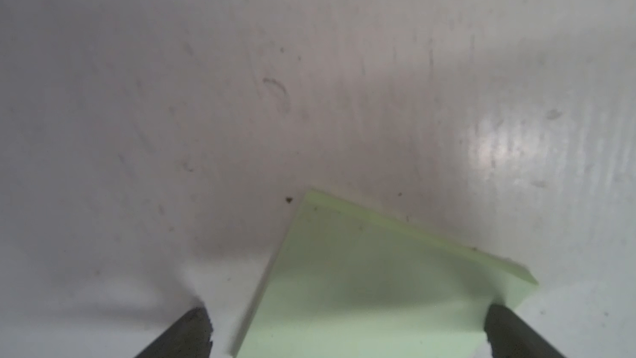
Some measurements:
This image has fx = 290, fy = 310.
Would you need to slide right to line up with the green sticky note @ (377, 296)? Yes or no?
Yes
